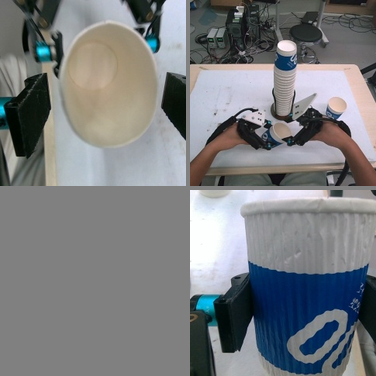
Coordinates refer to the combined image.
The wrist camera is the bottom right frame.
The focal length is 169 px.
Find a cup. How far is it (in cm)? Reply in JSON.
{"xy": [310, 306], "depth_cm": 6.8}
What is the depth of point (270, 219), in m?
0.061
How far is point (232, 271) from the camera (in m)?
0.215
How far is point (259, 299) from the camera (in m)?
0.080
